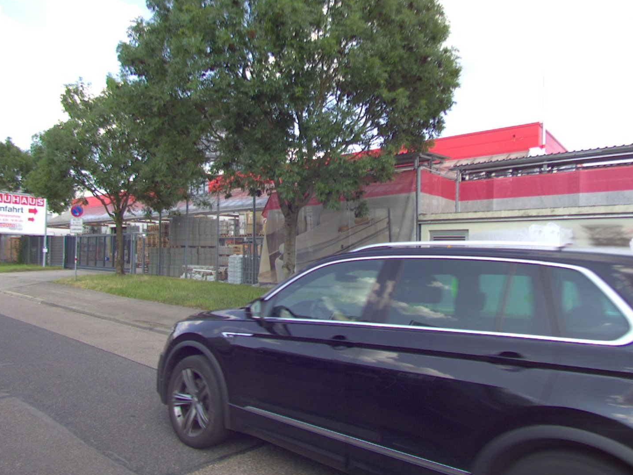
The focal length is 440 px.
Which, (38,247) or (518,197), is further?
(38,247)

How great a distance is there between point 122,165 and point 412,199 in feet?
39.6

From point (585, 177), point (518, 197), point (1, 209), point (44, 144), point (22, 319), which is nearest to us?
point (22, 319)

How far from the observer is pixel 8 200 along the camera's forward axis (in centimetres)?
3062

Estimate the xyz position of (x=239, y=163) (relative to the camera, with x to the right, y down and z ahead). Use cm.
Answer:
(-204, -190, 1146)

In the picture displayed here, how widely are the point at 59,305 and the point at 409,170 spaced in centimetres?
1149

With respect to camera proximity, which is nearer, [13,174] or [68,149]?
[68,149]

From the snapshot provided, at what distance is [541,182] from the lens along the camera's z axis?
14.6 meters

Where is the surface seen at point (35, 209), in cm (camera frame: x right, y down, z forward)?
(-2125, -206, 3199)

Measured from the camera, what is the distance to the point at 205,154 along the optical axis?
13443mm

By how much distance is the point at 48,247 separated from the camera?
33573 mm

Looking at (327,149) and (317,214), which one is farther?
(317,214)

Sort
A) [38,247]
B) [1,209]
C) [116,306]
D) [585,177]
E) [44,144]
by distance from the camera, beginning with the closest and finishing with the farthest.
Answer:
[116,306], [585,177], [44,144], [1,209], [38,247]

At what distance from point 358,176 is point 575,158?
8403 millimetres

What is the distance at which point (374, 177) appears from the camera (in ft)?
34.7

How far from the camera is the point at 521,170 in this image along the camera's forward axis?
1522 centimetres

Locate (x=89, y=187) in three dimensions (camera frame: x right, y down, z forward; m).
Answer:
(-9.72, -2.08, 18.29)

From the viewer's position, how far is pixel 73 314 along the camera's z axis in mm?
11108

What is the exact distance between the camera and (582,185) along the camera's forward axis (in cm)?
1380

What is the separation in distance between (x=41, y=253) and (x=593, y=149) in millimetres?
37317

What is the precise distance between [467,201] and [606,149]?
14.0 feet

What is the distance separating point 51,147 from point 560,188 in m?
18.6

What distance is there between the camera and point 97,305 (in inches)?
497
